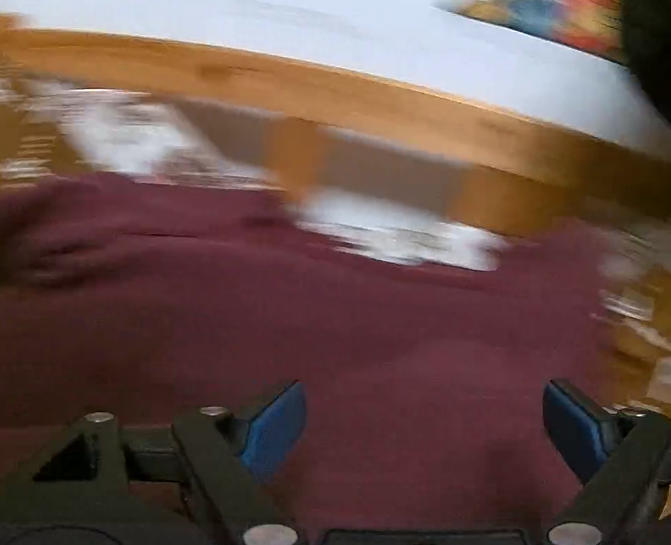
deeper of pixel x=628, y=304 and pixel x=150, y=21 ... Pixel x=150, y=21
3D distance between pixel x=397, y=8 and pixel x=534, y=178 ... 23.7 centimeters
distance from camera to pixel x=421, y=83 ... 52.0 centimeters
